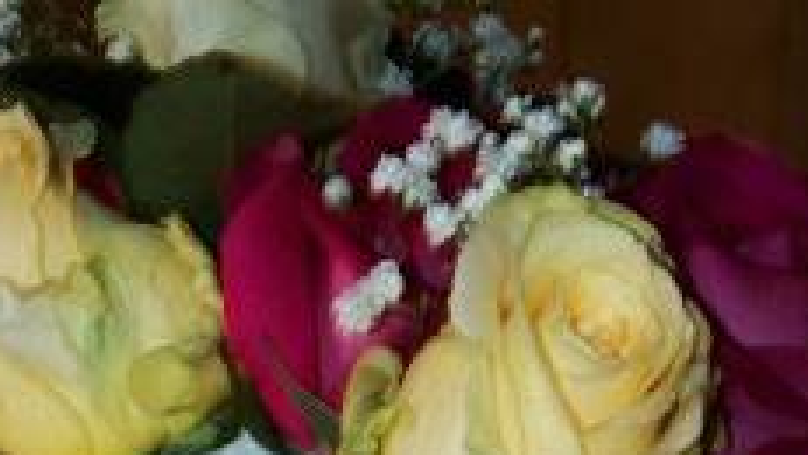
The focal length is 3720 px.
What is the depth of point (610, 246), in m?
0.615
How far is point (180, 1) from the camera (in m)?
0.728
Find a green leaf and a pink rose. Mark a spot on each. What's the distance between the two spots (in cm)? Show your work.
Green leaf: pixel (211, 134), depth: about 70.3 cm
Pink rose: pixel (788, 306), depth: about 64.0 cm
Gap across the image: about 10.7 cm
Depth gap = 70.3 - 64.0 = 6.3 cm
Total distance = sqrt(gap across the image^2 + depth gap^2) = sqrt(10.7^2 + 6.3^2) = 12.4 cm
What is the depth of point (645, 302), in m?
0.608
